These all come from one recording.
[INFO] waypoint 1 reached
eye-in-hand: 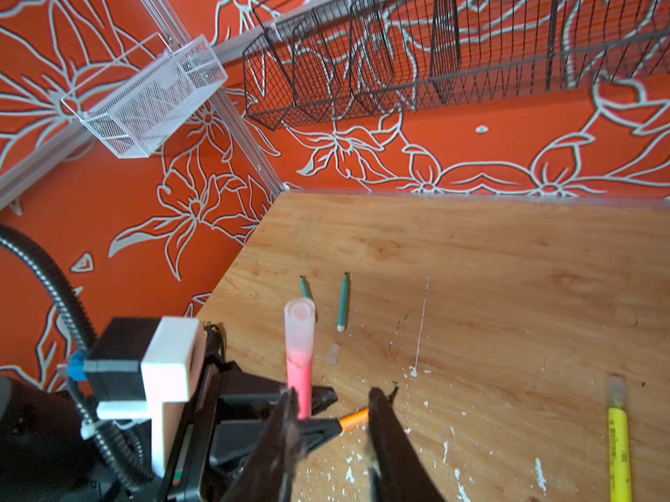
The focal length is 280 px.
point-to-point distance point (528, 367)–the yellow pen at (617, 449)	4.1 inches
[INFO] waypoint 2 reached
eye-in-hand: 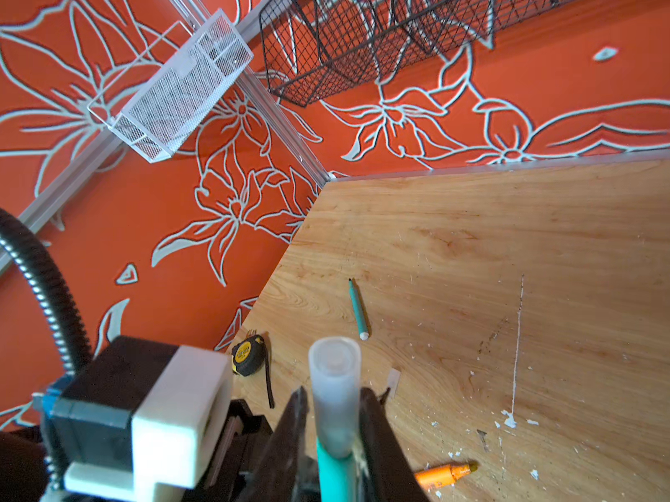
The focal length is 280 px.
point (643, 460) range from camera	10.0 inches
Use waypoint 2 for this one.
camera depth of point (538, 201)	16.9 inches
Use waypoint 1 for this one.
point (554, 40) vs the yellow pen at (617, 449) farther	Point (554, 40)
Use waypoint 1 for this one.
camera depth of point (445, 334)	18.4 inches
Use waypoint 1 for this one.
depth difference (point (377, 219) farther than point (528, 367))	11.0 inches
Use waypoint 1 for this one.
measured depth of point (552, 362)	15.4 inches
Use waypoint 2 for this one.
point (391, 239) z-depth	22.1 inches
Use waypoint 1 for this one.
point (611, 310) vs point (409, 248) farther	Point (409, 248)
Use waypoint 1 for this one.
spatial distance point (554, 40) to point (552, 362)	15.9 inches
